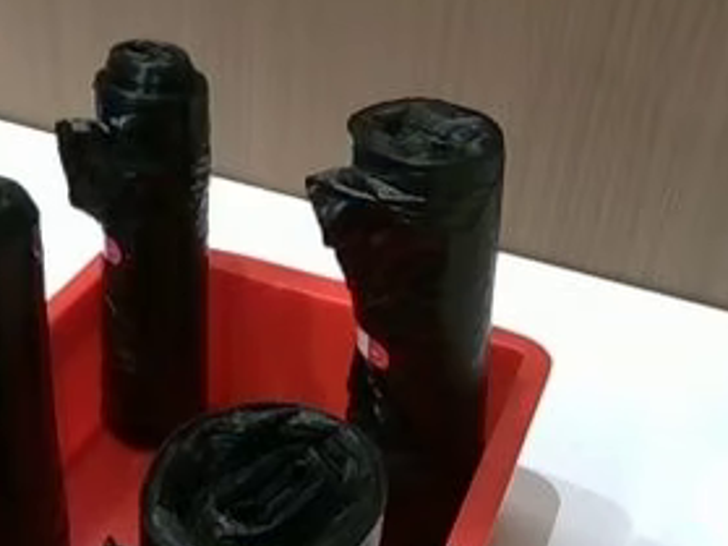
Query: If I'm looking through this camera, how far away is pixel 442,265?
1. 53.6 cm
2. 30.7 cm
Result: 2
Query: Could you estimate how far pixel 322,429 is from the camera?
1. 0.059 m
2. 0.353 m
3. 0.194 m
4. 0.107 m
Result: 3
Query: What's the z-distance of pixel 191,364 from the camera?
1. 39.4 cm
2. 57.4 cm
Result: 1
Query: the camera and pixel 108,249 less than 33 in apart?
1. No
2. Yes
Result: 2
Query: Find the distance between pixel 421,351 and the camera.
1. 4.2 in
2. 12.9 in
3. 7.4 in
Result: 2
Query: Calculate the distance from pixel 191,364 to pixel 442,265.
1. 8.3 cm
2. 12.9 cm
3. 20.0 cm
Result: 2
